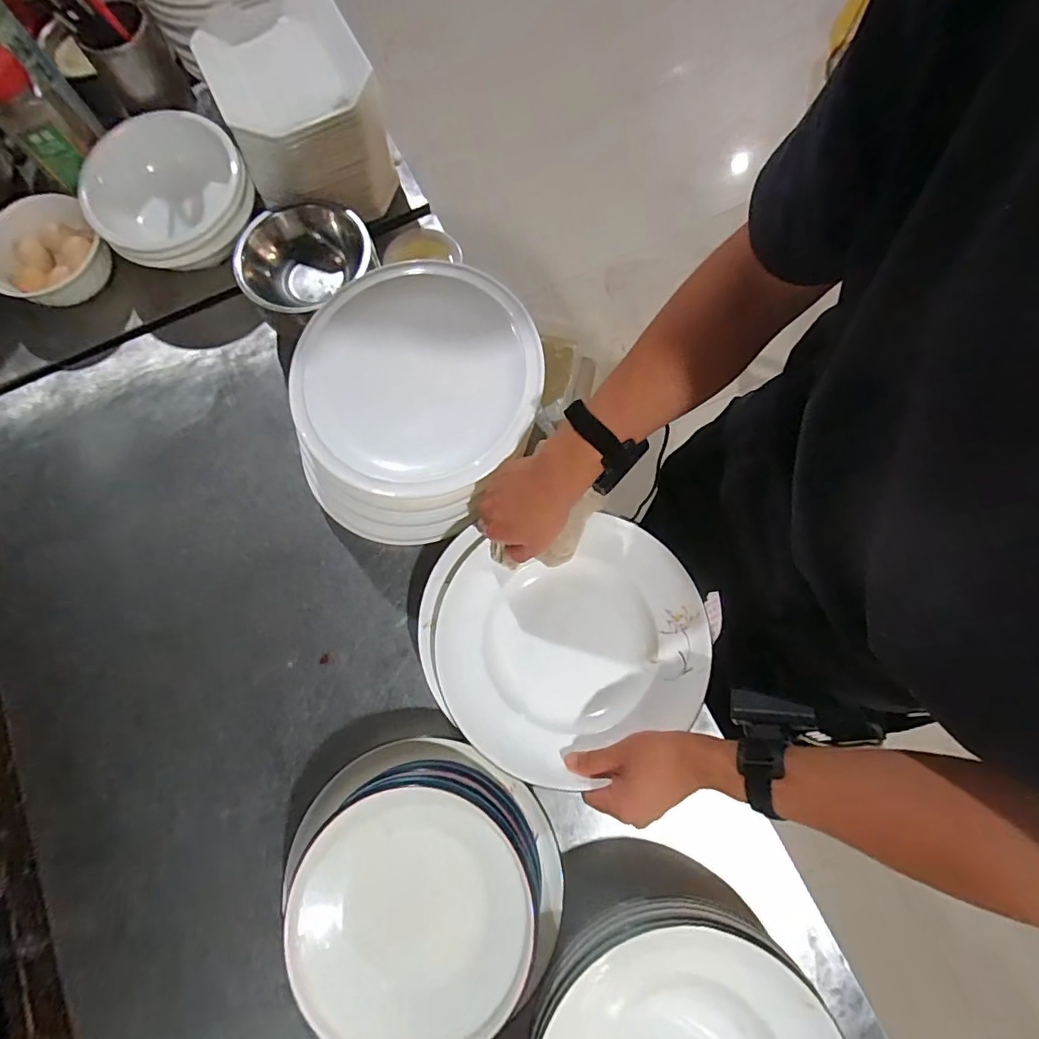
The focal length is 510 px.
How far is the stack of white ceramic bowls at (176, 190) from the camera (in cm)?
74.3
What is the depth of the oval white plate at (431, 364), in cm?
60.6
